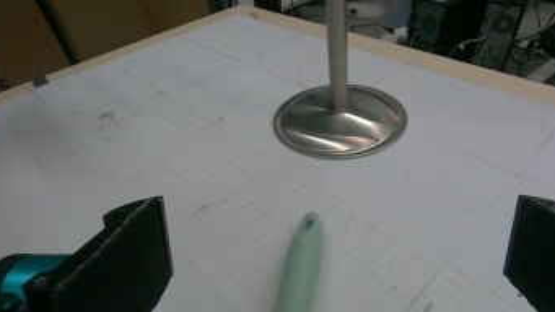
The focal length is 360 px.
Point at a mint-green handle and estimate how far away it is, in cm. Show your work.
Location: (303, 260)
Opposite edges: (278, 290), (312, 297)
Size in pixels = √((312 − 278)² + (297 − 290)²) = 35 px
Real size ≈ 2.1 cm
Depth = focal length × real size ÷ size in pixels = 360 × 2.1 ÷ 35 = 21.6 cm
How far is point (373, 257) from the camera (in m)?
0.26
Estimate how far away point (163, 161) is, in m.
0.37
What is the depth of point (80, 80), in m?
0.54
